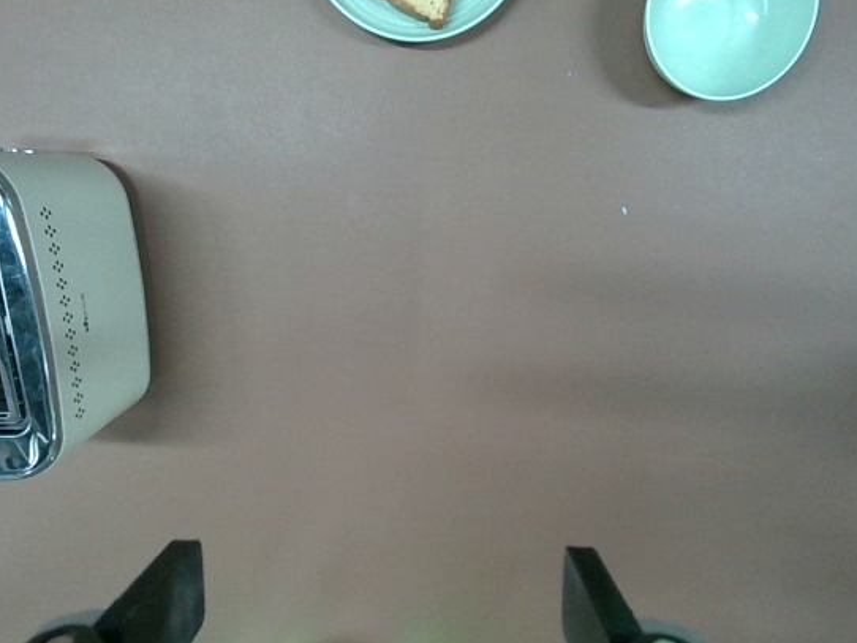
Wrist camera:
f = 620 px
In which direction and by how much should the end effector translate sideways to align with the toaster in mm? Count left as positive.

+271

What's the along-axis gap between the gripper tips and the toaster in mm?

276

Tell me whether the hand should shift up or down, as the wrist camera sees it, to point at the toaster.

up

